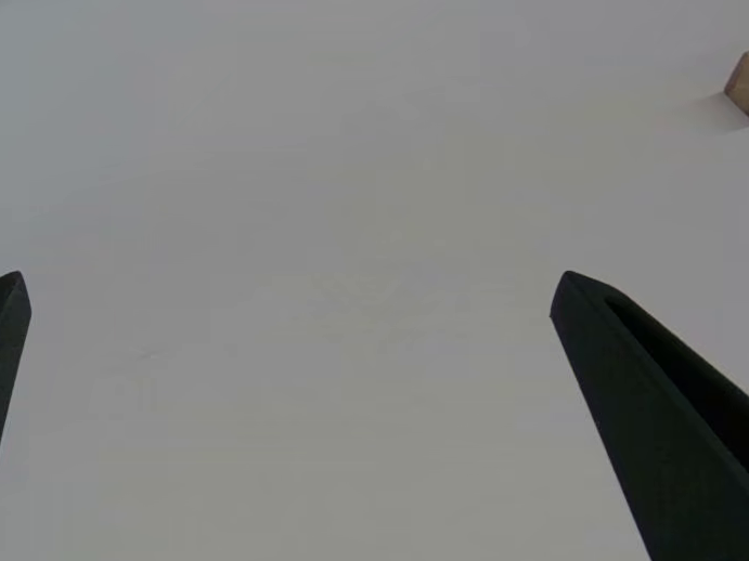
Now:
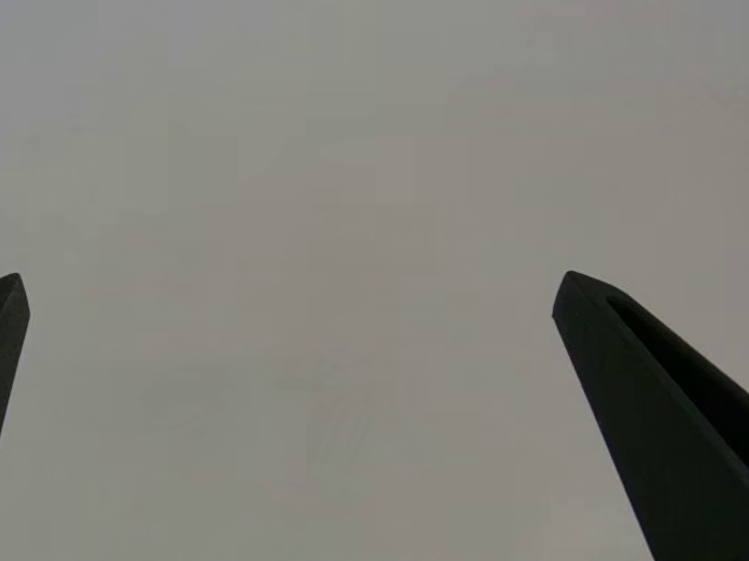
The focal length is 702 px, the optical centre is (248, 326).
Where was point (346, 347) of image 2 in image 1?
[306, 549]
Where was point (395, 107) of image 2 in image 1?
[300, 187]
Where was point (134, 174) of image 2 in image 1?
[63, 350]
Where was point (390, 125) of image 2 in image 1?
[300, 217]
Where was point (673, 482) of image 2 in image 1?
on the gripper
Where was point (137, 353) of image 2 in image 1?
out of view
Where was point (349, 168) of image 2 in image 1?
[270, 295]
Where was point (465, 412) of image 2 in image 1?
out of view
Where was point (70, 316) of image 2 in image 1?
out of view
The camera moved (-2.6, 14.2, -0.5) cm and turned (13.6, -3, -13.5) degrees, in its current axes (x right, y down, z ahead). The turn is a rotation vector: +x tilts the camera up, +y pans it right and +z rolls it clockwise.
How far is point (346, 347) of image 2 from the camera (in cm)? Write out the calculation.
Same point in image 1: (306, 549)
Lens distortion: small
With the camera's turn undone = (306, 549) rotated by (-13.6, 3, 13.5) degrees = (270, 765)
Disparity in y = 765 - 347 = 418 px
Pixels from centre = 765 - 326 = 439 px
Depth = (focal length · move down - pixels from centre · move ahead) / disparity = (702 · 14.2 - 439 · (-0.5)) / 418 = (9968.4 - (-219.5)) / 418 = 10187.9 / 418 = 24.4 cm
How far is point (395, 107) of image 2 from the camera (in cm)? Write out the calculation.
Same point in image 1: (300, 187)
Lens distortion: small
With the camera's turn undone = (300, 187) rotated by (-13.6, 3, 13.5) degrees = (347, 374)
Disparity in y = 374 - 107 = 267 px
Pixels from centre = 374 - 326 = 48 px
Depth = (focal length · move down - pixels from centre · move ahead) / disparity = (702 · 14.2 - 48 · (-0.5)) / 267 = (9968.4 - (-24)) / 267 = 9992.4 / 267 = 37.4 cm
